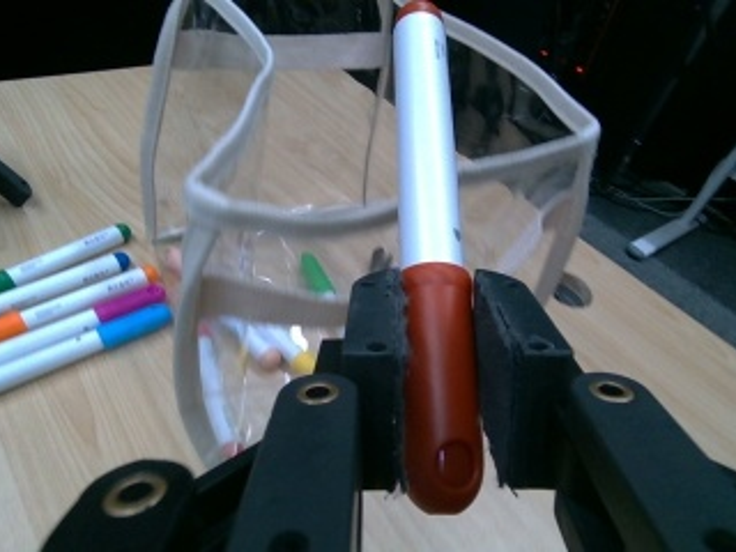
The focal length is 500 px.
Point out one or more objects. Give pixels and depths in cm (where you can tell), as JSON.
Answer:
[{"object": "clear pouch", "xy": [219, 201]}, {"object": "red marker", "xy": [431, 194], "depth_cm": 11.4}]

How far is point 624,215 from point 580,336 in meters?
1.607

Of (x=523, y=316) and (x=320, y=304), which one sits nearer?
(x=523, y=316)

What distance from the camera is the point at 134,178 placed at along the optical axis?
481 millimetres

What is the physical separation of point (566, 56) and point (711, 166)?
0.701 m

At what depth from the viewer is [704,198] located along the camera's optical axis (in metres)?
1.685

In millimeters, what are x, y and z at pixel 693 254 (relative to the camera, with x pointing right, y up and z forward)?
(1156, 77, 1704)

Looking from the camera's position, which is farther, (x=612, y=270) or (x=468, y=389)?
(x=612, y=270)

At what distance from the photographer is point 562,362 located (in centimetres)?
6.9

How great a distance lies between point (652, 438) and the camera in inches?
2.19

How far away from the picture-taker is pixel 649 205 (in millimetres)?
1866

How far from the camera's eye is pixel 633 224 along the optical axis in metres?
1.777

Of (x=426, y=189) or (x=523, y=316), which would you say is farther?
(x=426, y=189)

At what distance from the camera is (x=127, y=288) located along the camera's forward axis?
37.1cm

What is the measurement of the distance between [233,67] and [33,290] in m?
0.204

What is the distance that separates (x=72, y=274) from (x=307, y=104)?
0.371 meters

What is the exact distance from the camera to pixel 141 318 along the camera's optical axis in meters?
0.349

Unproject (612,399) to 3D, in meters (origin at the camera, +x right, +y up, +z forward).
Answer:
(0.032, -0.016, 0.064)
